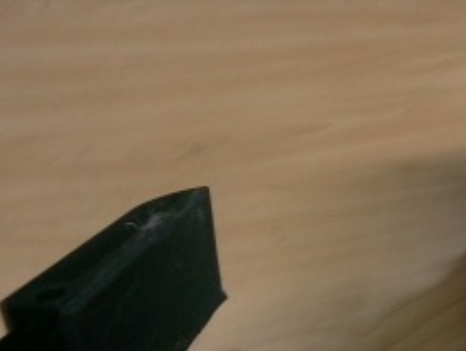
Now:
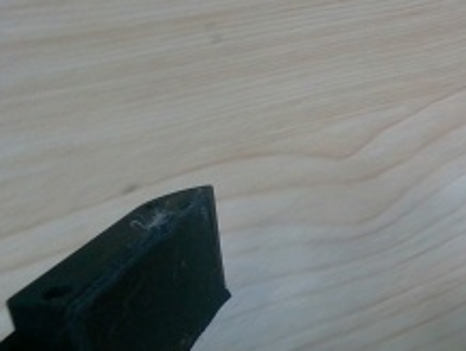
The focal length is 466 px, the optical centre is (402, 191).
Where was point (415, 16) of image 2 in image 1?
[412, 227]
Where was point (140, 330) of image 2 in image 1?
on the gripper
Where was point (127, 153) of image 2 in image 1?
[229, 324]
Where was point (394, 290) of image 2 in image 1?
out of view
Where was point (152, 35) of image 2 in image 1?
[240, 232]
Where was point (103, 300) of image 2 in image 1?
on the gripper
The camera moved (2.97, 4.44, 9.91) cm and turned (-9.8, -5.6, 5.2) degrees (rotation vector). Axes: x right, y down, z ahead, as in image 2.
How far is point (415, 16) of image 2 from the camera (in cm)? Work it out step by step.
Match in image 1: (412, 227)
Lens distortion: small
With the camera's turn undone = (412, 227) rotated by (9.8, 5.6, -5.2) degrees = (458, 144)
Disparity in y = 144 - 16 = 128 px
Pixels from centre = 144 - 191 = -47 px
Depth = (focal length * move down - pixels from centre * move ahead) / disparity = (466 * 4.44 - (-47) * 9.91) / 128 = (2069.04 - (-465.77)) / 128 = 2534.81 / 128 = 19.8 cm
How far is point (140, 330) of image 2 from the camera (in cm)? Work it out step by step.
Match in image 1: it moves with the camera, so can't triangulate
Depth by eye ≈ 6.7 cm
